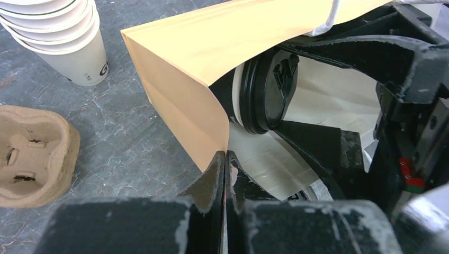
How far would my fingertips travel in a straight line to get to the brown cup carrier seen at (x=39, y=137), in mm? Roughly is fine.
Around 260 millimetres
